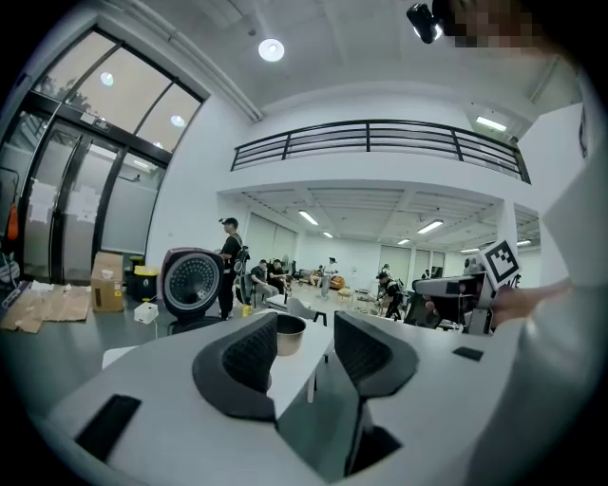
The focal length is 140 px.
Tell me the distance from the viewpoint to the pot at (x=288, y=335). Round it. Write numbers in words. -> Fifty-nine centimetres.
How far does the spot at pixel (x=330, y=157) lie from the point of view of this shot? Round it. Write numbers in words. -> One hundred ninety-five centimetres.
How far away does the spot at pixel (x=307, y=363) sit from the point where this was shot? Round it. Write numbers in words. -> Fifty-seven centimetres.
Could you estimate how far the spot at pixel (x=402, y=130) is from the camera? Round it. Write numbers in words. -> One hundred seventy-two centimetres.
Work out how far the spot at pixel (x=183, y=226) is from the camera's viewpoint. Round it. Write numbers in words. -> Two hundred thirty-nine centimetres.
Please tell me the depth of the spot at pixel (x=316, y=171) as seen from the camera. Round it. Write numbers in words. -> Two hundred one centimetres.
